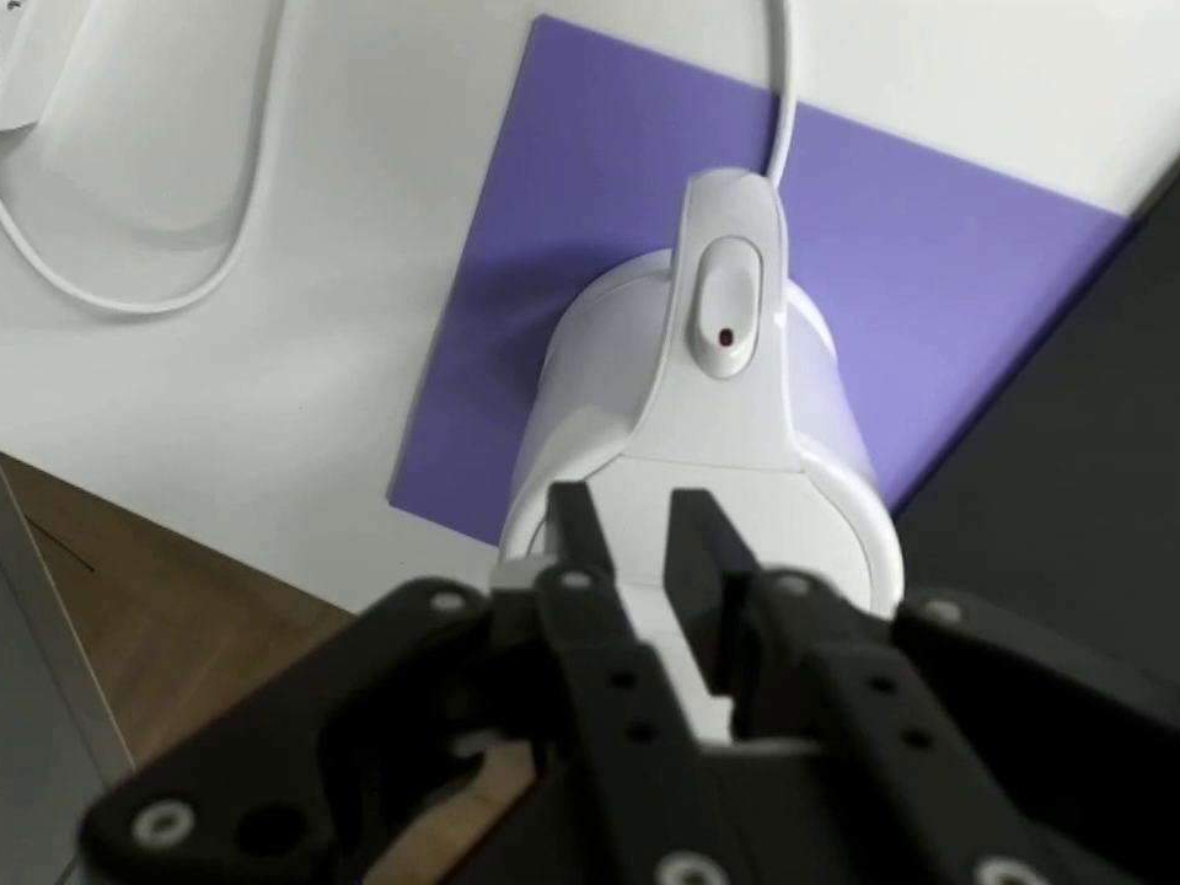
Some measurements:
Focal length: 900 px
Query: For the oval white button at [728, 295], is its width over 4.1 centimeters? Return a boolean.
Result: false
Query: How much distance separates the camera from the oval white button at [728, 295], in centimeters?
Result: Its depth is about 25.2 centimeters.
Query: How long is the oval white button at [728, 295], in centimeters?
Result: Around 4.1 centimeters long.
